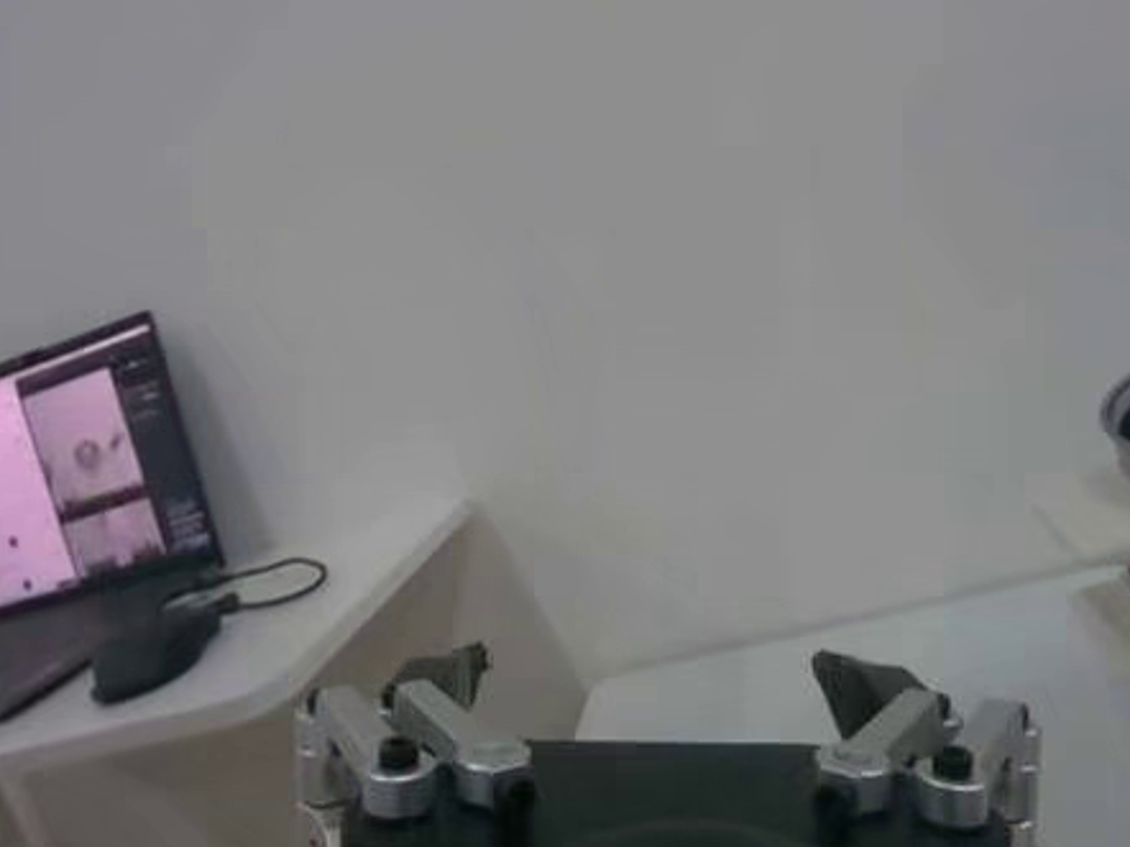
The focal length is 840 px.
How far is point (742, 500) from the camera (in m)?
0.740
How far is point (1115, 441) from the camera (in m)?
0.376
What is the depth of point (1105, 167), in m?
0.628
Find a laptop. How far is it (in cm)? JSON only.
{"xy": [39, 454], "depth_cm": 80.2}
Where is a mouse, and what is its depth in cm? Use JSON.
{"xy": [159, 648], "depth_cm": 52.9}
